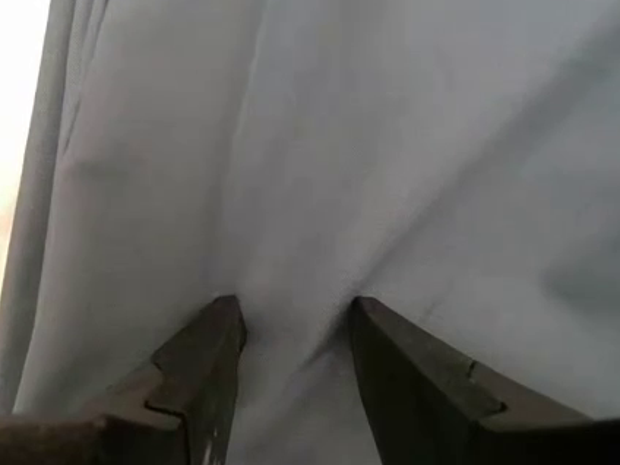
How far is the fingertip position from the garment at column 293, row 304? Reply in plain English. Close to 0.4 centimeters.
